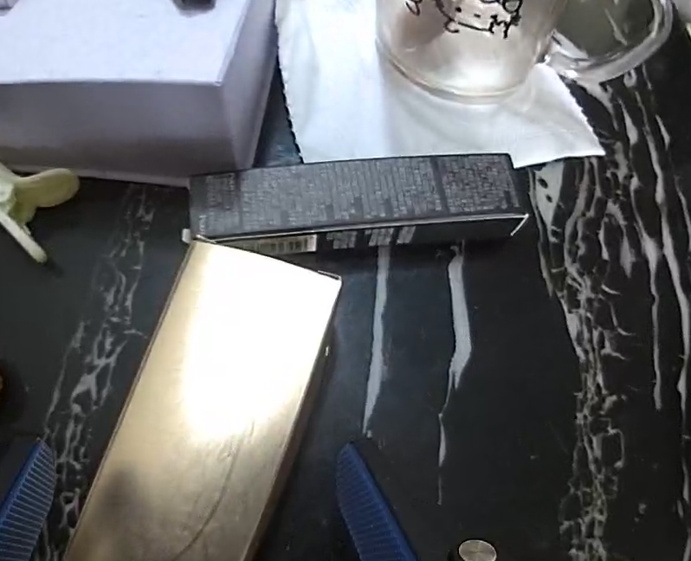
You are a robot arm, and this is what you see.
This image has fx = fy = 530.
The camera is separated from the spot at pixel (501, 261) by 0.191 meters.
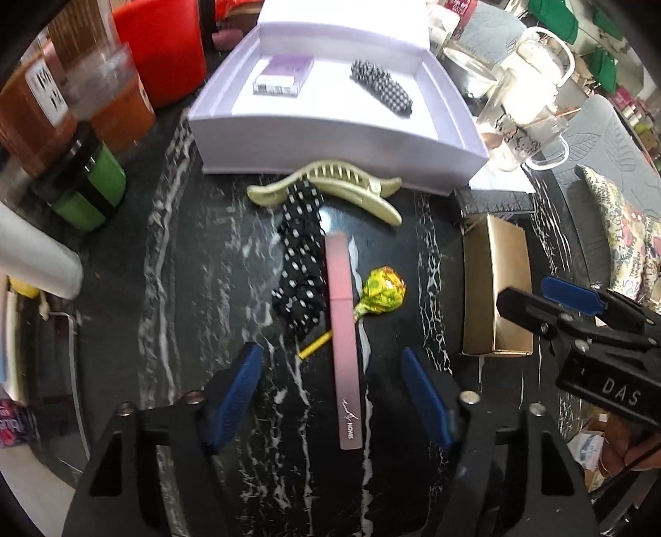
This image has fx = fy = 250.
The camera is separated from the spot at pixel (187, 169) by 0.175 meters.
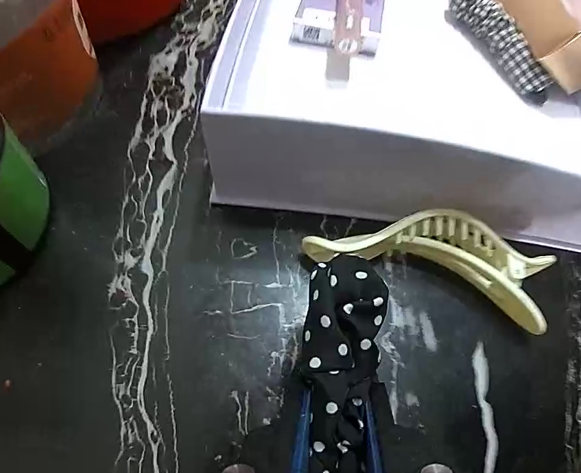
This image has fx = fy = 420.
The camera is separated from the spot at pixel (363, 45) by 0.221 meters.
